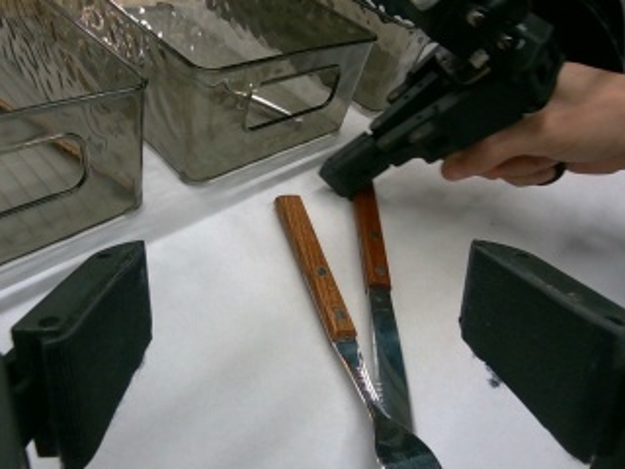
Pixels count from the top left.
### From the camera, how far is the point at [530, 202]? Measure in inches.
roughly 13.8 in

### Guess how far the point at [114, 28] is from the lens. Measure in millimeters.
roughly 238 mm

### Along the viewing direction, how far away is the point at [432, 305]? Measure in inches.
roughly 9.6 in

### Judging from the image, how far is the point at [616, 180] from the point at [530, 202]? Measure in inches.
roughly 5.1 in

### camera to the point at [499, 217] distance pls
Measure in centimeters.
roughly 32.2 cm

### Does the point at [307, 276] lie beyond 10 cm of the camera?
yes

